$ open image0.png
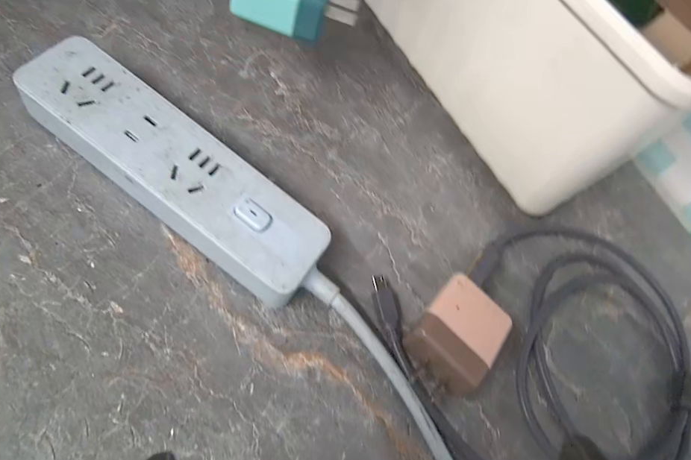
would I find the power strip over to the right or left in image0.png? left
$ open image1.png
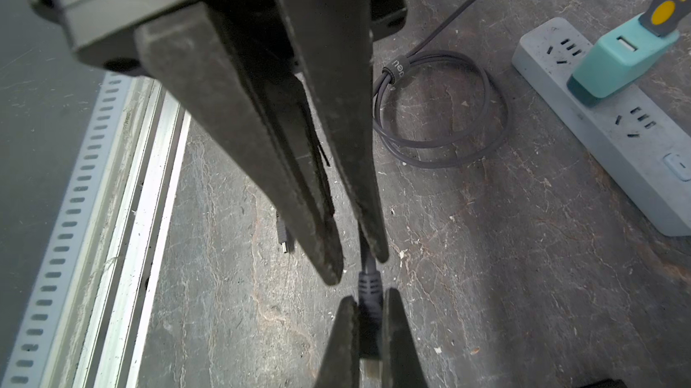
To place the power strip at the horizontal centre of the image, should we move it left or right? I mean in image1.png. left
